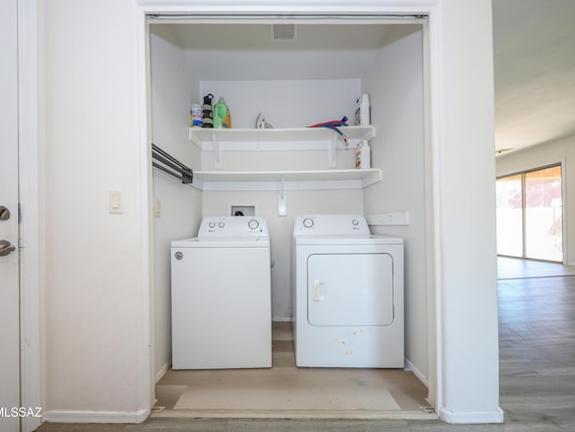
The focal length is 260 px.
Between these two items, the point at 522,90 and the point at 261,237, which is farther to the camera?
the point at 522,90

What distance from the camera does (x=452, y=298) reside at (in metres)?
1.19

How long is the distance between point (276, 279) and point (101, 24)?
2051 mm

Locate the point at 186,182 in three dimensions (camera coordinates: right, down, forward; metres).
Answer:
(-0.75, -0.25, 1.87)

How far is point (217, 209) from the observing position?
2.33 meters

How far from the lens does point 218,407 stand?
1.29 meters

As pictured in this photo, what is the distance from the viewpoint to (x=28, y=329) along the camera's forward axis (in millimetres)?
1084

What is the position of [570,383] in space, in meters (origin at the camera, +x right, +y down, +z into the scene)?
(1.60, 0.95, 1.53)

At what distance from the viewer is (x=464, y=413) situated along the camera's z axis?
1199 mm

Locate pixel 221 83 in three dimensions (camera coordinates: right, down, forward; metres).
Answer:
(-0.61, -1.22, 2.34)

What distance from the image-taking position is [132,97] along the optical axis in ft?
3.81

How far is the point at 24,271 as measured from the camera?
1.08m

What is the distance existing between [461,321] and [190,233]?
5.88ft

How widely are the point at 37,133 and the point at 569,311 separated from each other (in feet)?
14.6

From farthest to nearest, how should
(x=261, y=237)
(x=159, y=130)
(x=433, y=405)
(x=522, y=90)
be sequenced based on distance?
1. (x=522, y=90)
2. (x=261, y=237)
3. (x=159, y=130)
4. (x=433, y=405)

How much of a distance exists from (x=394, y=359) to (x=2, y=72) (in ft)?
8.08

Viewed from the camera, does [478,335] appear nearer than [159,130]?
Yes

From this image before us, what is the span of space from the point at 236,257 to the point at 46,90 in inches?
48.8

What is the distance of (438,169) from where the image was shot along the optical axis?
121 cm

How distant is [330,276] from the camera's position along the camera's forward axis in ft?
5.30

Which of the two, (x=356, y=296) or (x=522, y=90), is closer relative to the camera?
(x=356, y=296)

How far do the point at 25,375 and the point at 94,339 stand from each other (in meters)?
0.30

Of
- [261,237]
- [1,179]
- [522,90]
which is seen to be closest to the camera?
[1,179]
